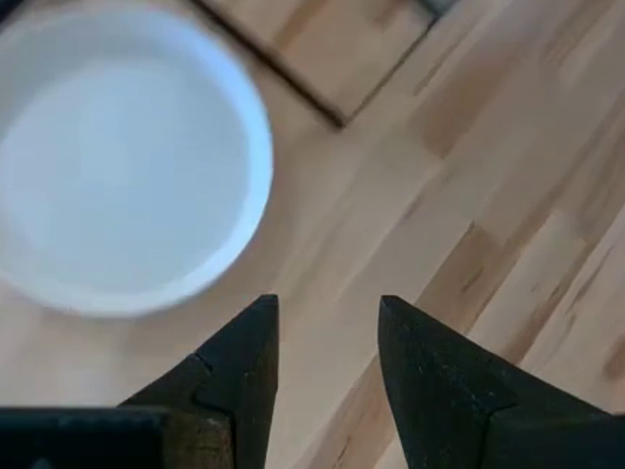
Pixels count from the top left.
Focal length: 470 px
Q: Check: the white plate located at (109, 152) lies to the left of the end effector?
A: yes
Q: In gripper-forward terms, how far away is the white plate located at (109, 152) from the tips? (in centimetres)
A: The remaining forward travel before the fingers are even with the white plate located at (109, 152) is 20.0 cm.
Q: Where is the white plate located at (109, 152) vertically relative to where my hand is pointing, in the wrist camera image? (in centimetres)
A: To line the gripper up with the white plate located at (109, 152) in its own frame, it must move 0.4 cm up.
